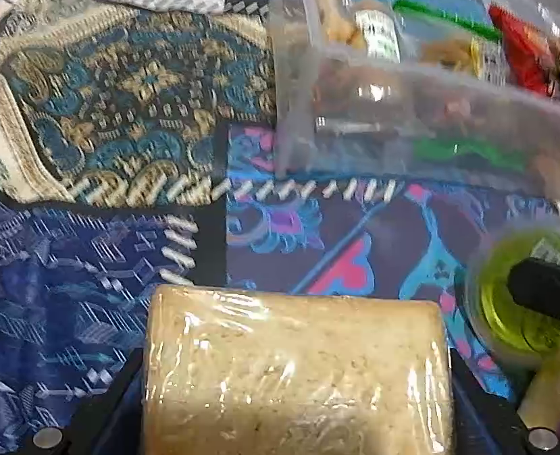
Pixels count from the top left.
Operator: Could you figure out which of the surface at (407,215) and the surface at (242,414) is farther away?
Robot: The surface at (407,215).
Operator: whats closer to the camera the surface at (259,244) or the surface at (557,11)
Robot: The surface at (259,244).
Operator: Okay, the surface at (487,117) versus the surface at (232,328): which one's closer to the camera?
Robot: The surface at (232,328).
